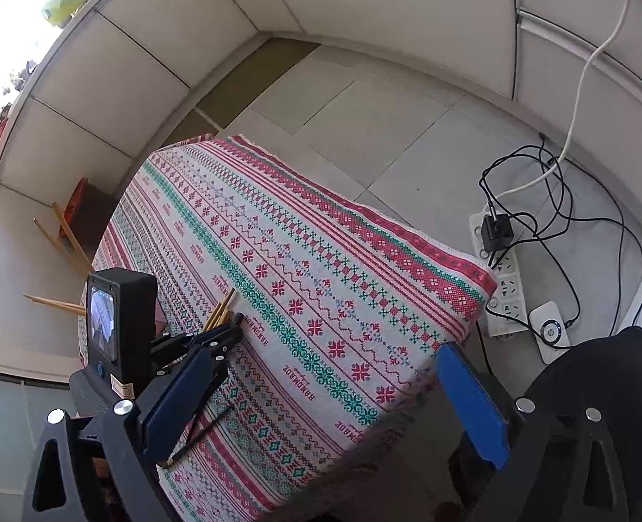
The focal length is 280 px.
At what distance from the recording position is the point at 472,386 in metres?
0.08

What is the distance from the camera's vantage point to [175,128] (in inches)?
42.52

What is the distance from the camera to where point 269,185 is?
12.66 inches

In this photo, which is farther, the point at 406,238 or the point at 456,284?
the point at 406,238

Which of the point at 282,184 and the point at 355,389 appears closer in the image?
the point at 355,389

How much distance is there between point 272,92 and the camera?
2.736 feet

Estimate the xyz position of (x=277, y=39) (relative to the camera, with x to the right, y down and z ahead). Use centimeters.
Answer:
(-19.8, -100.7, 96.9)

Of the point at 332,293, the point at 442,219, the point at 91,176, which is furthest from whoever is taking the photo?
the point at 91,176

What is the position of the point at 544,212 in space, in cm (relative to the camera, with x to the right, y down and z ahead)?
(41.3, -9.4, 39.4)

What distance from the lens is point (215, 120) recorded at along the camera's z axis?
36.91 inches

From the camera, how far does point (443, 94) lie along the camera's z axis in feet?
1.83

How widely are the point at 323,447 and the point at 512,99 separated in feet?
2.10

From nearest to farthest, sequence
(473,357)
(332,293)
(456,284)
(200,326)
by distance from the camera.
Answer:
(456,284), (332,293), (200,326), (473,357)

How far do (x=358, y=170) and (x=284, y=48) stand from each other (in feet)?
2.61

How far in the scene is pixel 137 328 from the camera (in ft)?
0.50

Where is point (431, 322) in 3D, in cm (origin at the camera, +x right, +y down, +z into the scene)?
(8.8, 4.9, 20.7)

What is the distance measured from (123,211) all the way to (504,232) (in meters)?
0.71

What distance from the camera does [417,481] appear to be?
1.256 ft

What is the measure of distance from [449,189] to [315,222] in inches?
13.83

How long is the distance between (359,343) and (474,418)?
0.16 meters

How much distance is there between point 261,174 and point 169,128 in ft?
3.54

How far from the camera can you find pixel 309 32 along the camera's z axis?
0.73 metres

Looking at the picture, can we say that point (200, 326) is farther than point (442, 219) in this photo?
No
